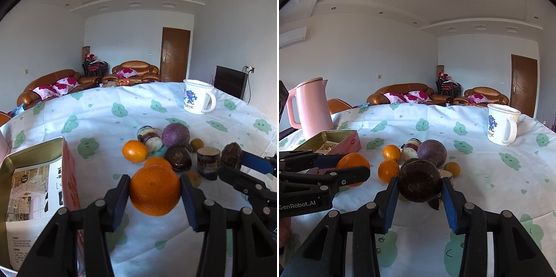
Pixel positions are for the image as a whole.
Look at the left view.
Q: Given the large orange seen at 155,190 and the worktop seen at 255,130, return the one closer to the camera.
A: The large orange
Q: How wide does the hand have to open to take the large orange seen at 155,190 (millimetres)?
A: 42 millimetres
